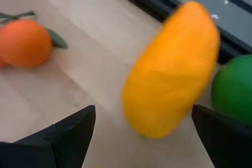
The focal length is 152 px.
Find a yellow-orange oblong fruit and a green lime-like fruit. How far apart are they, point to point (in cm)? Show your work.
Yellow-orange oblong fruit: at (172, 70), depth ≈ 10.0 cm
Green lime-like fruit: at (250, 90), depth ≈ 9.5 cm
Difference in the image plane ≈ 4.9 cm
Depth difference = 10.0 - 9.5 = 0.5 cm
Distance = √(difference in the image plane² + depth difference²) = √(4.9² + 0.5²) = 4.9 cm
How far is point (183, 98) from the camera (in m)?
0.101
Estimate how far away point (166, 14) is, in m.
0.161
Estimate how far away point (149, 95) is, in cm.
10.4
